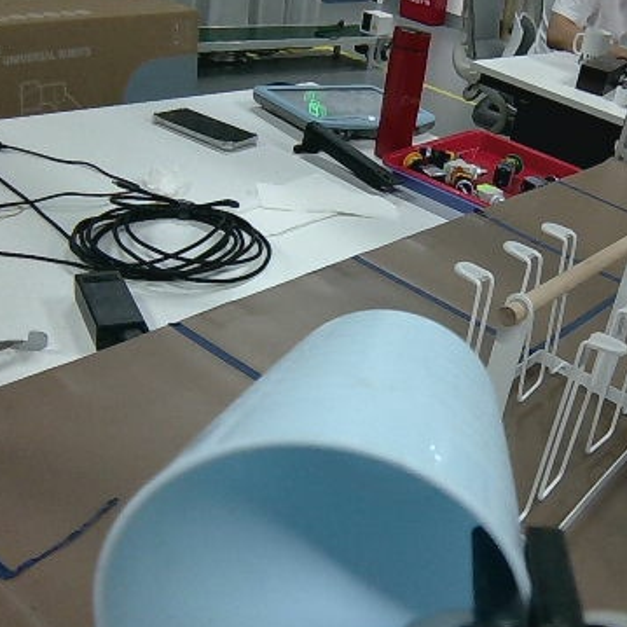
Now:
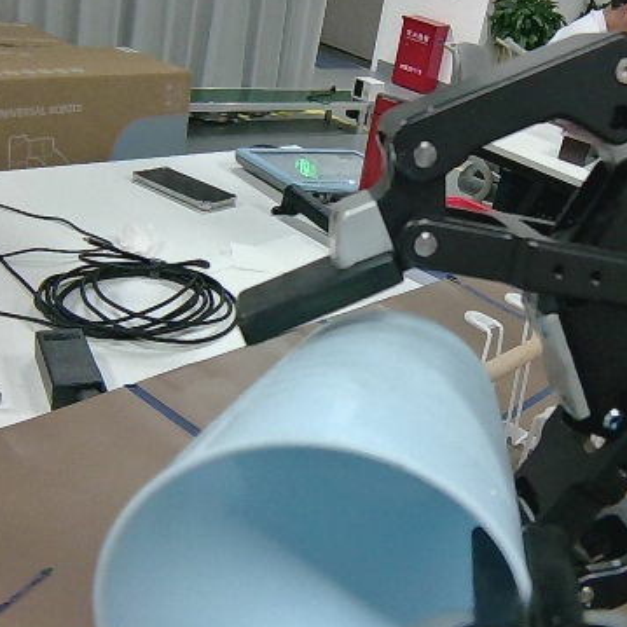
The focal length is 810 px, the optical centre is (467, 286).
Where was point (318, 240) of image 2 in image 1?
[342, 177]
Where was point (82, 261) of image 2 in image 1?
[113, 203]
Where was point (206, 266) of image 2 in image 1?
[235, 206]
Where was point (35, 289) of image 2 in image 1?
[69, 233]
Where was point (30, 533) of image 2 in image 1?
[93, 467]
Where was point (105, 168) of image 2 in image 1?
[125, 111]
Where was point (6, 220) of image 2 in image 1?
[33, 166]
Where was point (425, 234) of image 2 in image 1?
moved
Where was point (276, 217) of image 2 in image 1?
[298, 155]
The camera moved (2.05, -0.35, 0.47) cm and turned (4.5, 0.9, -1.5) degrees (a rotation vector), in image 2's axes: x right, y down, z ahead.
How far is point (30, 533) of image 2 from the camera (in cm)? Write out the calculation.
Same point in image 1: (93, 467)
Lens distortion: small
Without the rotation = (93, 467) rotated by (-4.5, -0.9, 1.5) degrees = (64, 526)
Shift in x = 64 - 30 = 34 px
Pixels from centre = 64 - 467 = -403 px
Depth = (focal length * move right - pixels from centre * move ahead) / shift = (810 * 2.05 - (-403) * 0.47) / 34 = (1660.5 - (-189.41)) / 34 = 1849.91 / 34 = 54.4 cm
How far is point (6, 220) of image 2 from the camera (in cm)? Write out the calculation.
Same point in image 1: (33, 166)
Lens distortion: small
Without the rotation = (33, 166) rotated by (-4.5, -0.9, 1.5) degrees = (23, 218)
Shift in x = 23 - 6 = 17 px
Pixels from centre = 23 - 467 = -444 px
Depth = (focal length * move right - pixels from centre * move ahead) / shift = (810 * 2.05 - (-444) * 0.47) / 17 = (1660.5 - (-208.68)) / 17 = 1869.18 / 17 = 110.0 cm
